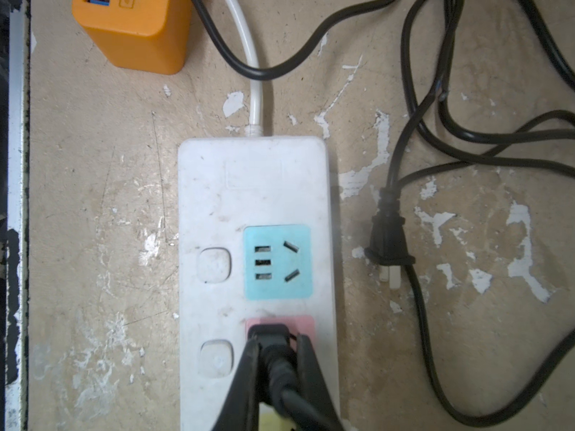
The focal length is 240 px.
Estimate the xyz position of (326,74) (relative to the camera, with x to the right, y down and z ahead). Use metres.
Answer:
(0.025, -0.087, 0.162)

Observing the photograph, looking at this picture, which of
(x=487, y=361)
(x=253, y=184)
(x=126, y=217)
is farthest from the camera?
(x=487, y=361)

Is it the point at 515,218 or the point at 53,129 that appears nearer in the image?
the point at 53,129

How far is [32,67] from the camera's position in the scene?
0.14m

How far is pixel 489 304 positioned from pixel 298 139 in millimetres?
158

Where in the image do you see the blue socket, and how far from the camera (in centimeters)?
(276,261), 11.7 centimeters

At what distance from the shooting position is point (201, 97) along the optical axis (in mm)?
151

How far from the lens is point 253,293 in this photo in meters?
0.12

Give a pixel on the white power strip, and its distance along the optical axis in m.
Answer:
(252, 179), 0.120 m

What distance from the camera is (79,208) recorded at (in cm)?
13.9

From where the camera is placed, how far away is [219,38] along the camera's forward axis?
0.398 ft

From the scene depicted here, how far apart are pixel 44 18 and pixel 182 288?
0.608 ft

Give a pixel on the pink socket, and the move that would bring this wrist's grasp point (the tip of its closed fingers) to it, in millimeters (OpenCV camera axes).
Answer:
(307,324), offset (15, -2, 21)

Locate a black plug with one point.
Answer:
(266, 334)

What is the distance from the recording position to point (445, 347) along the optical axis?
6.29 inches

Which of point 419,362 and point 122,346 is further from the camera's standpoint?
point 419,362

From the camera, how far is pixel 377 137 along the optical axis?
0.16 m

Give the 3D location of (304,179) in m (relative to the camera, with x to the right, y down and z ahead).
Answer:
(0.008, -0.017, 0.123)

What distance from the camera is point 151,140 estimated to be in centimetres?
14.6

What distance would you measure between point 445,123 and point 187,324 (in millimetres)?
174

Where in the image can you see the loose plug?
(389, 242)

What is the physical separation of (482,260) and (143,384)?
0.731ft

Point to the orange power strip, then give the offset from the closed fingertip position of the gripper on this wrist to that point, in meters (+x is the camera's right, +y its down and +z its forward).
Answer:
(136,37), offset (-0.073, -0.138, 0.026)
